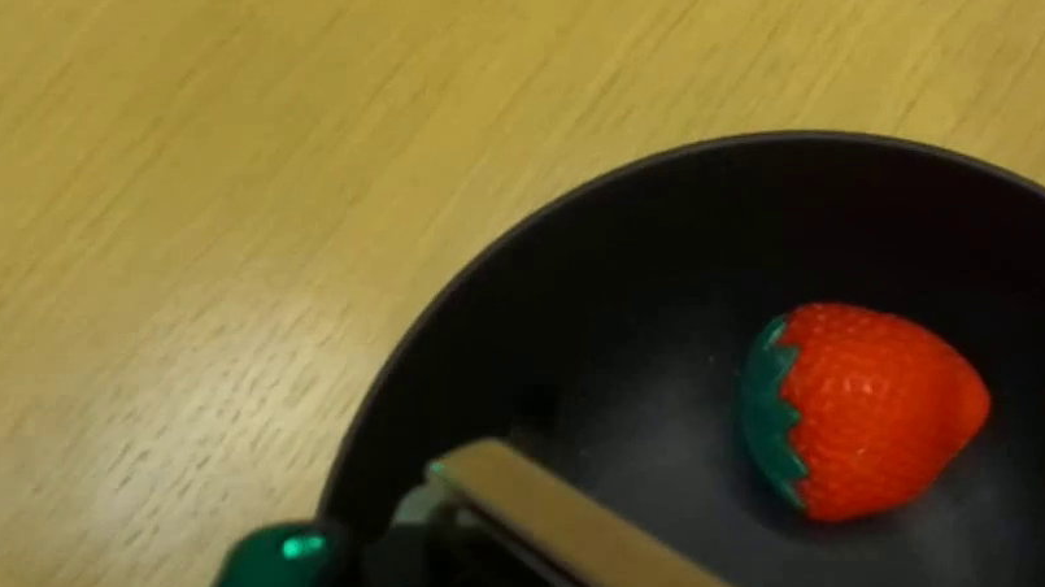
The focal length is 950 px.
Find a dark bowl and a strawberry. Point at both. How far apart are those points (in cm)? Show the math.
Dark bowl: pixel (844, 203), depth ≈ 18.5 cm
Strawberry: pixel (878, 411), depth ≈ 19.0 cm
Difference across the image ≈ 4.2 cm
Depth difference = 19.0 - 18.5 = 0.5 cm
Distance = sqrt(difference across the image^2 + depth difference^2) = sqrt(4.2^2 + 0.5^2) = 4.2 cm
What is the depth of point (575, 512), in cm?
10.3
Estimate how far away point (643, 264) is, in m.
0.194
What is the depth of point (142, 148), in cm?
24.4
